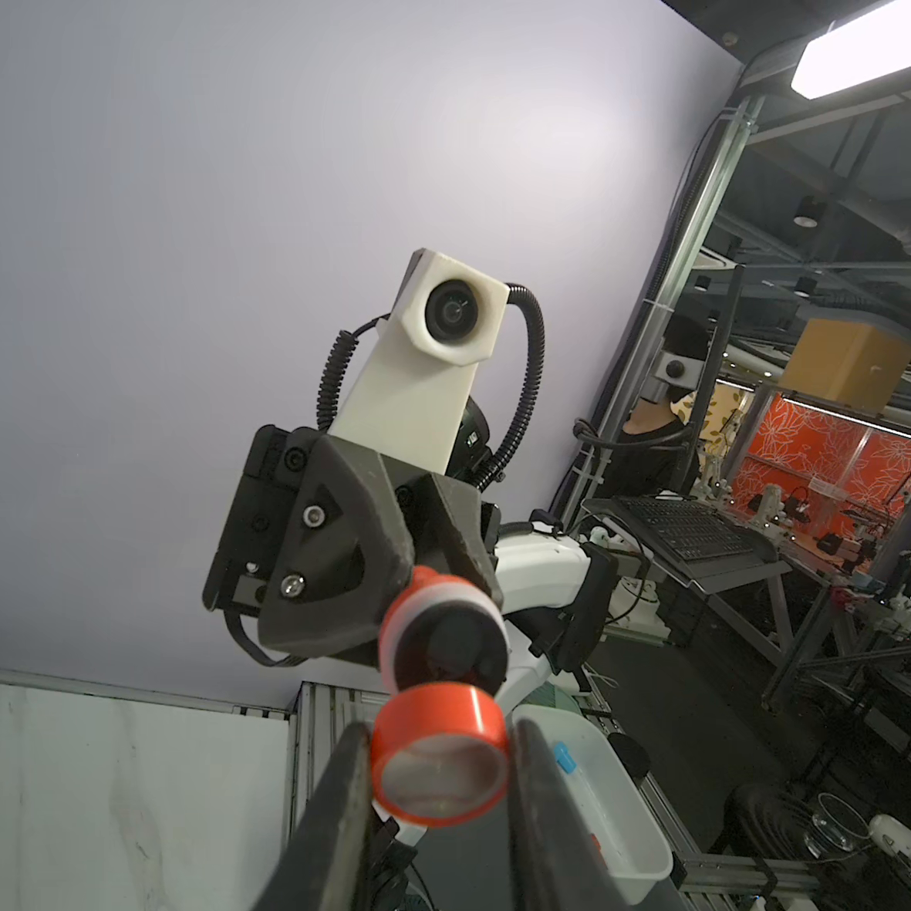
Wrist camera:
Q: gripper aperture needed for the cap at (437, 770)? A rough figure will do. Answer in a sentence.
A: The breadth of the cap at (437, 770) is about 0.02 m.
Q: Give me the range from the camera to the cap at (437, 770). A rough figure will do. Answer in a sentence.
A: The camera sees the cap at (437, 770) at a depth of 0.09 m.
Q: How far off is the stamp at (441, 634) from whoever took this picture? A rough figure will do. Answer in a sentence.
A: The camera's distance to the stamp at (441, 634) comes out to 0.10 m.
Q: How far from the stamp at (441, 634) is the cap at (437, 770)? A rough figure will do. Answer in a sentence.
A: distance from the cap at (437, 770) to the stamp at (441, 634) is roughly 0.02 m
